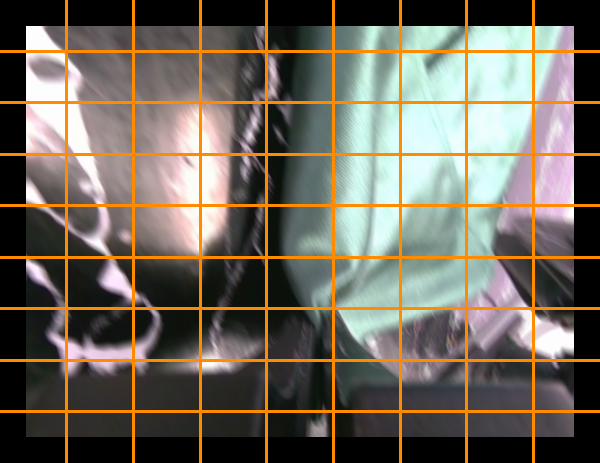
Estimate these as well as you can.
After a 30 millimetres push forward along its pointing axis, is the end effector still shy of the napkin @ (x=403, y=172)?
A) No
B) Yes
B) Yes
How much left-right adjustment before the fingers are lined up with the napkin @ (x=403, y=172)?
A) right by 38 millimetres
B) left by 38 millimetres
A) right by 38 millimetres
